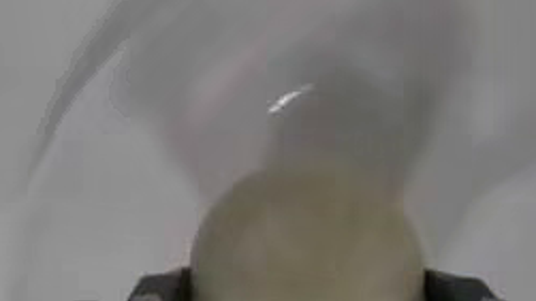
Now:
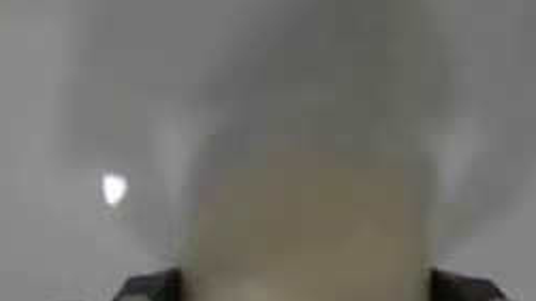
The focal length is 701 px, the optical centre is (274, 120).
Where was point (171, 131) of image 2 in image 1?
out of view
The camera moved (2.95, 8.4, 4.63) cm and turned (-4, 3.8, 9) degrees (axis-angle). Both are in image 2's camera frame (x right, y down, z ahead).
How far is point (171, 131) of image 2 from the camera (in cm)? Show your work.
Match in image 1: out of view, so can't triangulate
Depth by eye ≈ 23.4 cm
